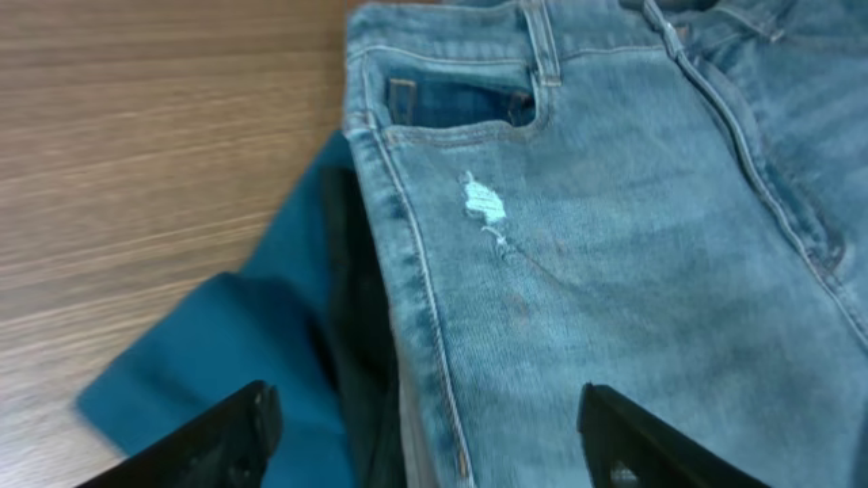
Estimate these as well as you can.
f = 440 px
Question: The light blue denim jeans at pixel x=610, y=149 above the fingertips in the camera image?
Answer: yes

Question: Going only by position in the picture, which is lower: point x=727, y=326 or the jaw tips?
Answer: the jaw tips

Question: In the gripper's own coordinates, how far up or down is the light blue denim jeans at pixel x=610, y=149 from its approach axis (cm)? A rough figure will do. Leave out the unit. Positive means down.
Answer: -2

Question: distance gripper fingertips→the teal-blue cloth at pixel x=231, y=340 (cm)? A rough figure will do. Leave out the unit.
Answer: 11

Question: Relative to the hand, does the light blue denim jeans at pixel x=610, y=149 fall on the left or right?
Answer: right

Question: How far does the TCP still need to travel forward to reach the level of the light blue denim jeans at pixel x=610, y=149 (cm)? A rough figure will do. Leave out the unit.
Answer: 15

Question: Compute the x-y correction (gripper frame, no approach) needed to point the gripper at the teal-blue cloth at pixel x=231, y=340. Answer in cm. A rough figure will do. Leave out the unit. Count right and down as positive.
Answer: [-8, 3]

